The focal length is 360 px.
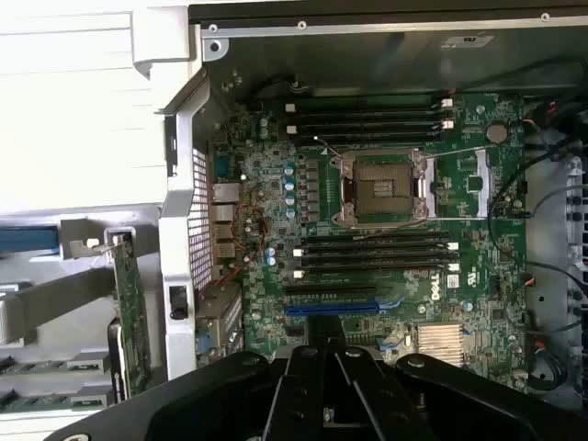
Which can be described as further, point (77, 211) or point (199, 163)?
point (77, 211)

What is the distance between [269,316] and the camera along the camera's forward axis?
36.6 centimetres

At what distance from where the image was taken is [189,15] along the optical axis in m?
0.204

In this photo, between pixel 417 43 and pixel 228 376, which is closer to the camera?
pixel 228 376

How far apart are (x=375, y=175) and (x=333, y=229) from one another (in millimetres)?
68

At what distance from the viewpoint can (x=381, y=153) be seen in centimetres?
35.8

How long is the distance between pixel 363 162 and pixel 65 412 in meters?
0.383

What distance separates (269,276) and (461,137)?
0.778ft

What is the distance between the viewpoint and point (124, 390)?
0.301m

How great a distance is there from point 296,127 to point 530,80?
22.1cm

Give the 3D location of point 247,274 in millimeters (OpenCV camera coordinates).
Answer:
(-46, 50, 364)

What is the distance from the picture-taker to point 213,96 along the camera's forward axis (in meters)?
0.246

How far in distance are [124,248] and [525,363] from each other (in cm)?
40.8

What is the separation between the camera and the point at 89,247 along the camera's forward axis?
25.5 centimetres

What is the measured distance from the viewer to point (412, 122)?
356 millimetres

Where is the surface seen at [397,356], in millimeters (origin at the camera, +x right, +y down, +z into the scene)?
(106, 134, 366)

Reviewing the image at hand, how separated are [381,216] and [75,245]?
10.40 inches

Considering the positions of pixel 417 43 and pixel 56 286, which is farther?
pixel 56 286

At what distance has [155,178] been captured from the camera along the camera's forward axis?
369mm

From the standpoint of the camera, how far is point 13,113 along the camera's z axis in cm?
36.6

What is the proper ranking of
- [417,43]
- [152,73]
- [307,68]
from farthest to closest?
[307,68], [417,43], [152,73]

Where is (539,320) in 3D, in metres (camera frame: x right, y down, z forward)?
(0.262, 0.102, 0.381)

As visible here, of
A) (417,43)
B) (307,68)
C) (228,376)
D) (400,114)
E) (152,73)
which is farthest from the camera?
(400,114)
